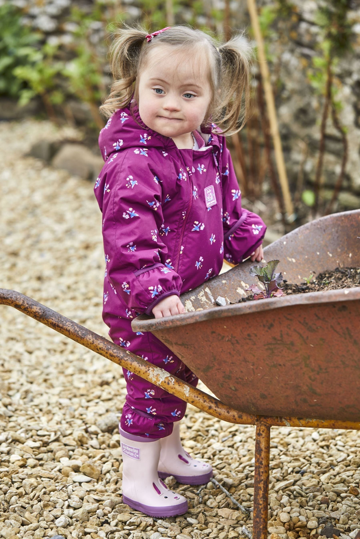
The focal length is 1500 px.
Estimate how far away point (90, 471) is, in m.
2.632
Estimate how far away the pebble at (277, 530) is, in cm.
245.8
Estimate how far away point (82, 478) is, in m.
2.604
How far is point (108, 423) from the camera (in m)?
2.808
